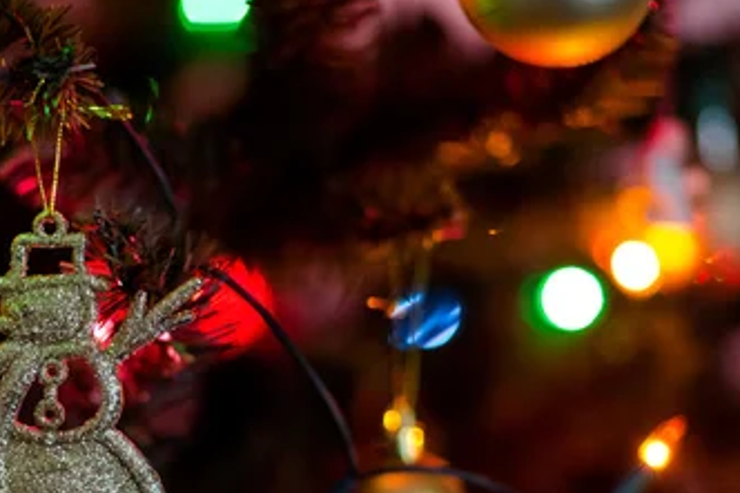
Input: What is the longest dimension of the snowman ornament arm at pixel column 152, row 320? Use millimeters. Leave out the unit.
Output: 28
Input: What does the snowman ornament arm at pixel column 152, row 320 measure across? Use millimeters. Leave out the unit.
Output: 12
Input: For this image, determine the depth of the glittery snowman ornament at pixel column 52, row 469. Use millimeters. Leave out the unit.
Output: 476
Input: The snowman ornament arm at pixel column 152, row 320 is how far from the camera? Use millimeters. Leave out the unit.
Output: 476
